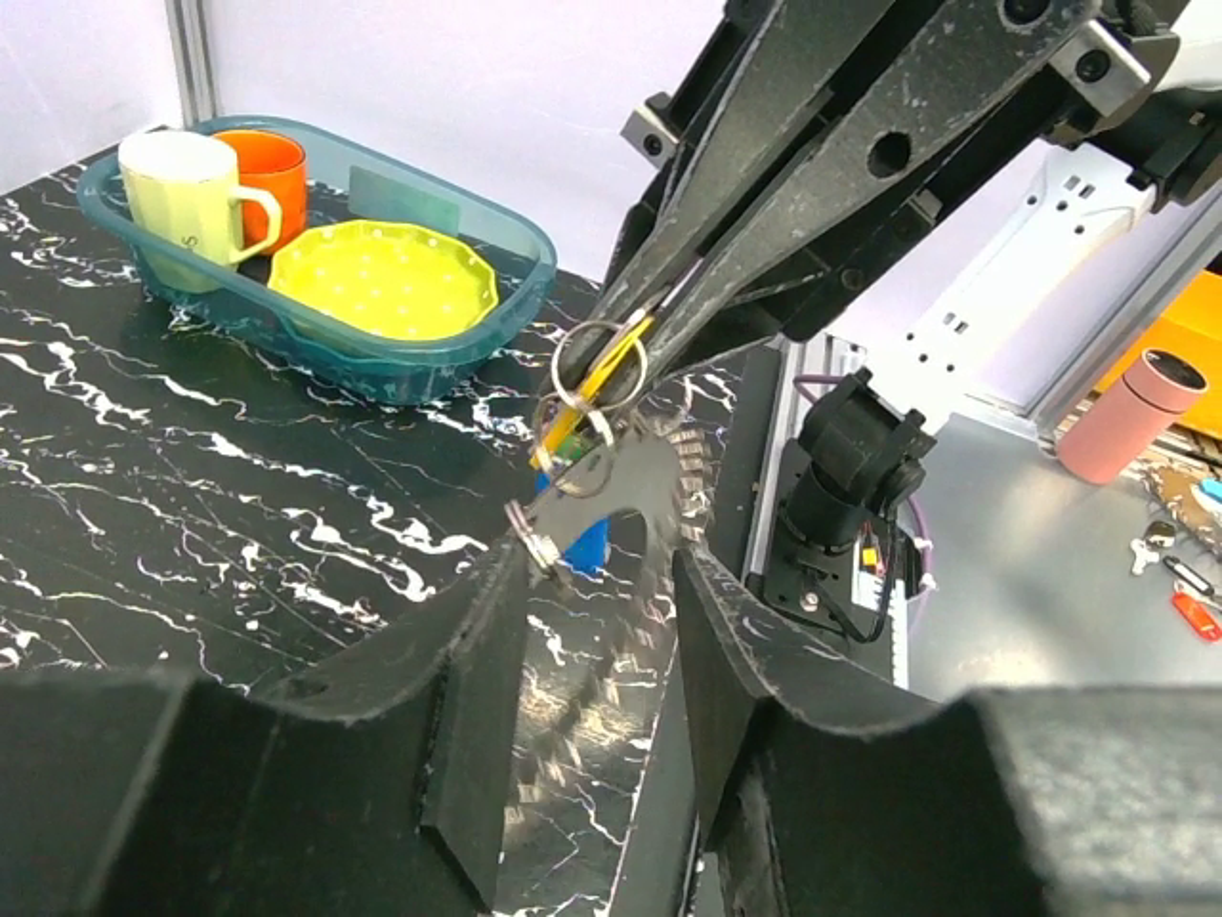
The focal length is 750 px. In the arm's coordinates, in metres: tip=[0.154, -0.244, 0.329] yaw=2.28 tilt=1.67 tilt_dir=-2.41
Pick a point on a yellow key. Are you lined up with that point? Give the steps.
Yellow key: pixel (554, 438)
Where the gripper would land if lowered straight down: below the picture
Offset right in the picture ~ -0.013 m
Offset up in the picture ~ 0.022 m
Picture right, in the arm's axes = (cos(yaw), sin(yaw)) = (cos(2.28), sin(2.28)) = (-0.651, 0.759)
Picture up, in the arm's axes = (-sin(yaw), cos(yaw)) = (-0.759, -0.651)
Move = offset right * picture right + offset up * picture up = -0.013 * (-0.651, 0.759) + 0.022 * (-0.759, -0.651) = (-0.008, -0.024) m
Goal = tip + move = (0.154, -0.244) + (-0.008, -0.024) = (0.146, -0.268) m
Distance to move = sqrt((-0.008)**2 + (-0.024)**2) = 0.025 m
Lined up (within 0.02 m)? 0.025 >= 0.02, so no
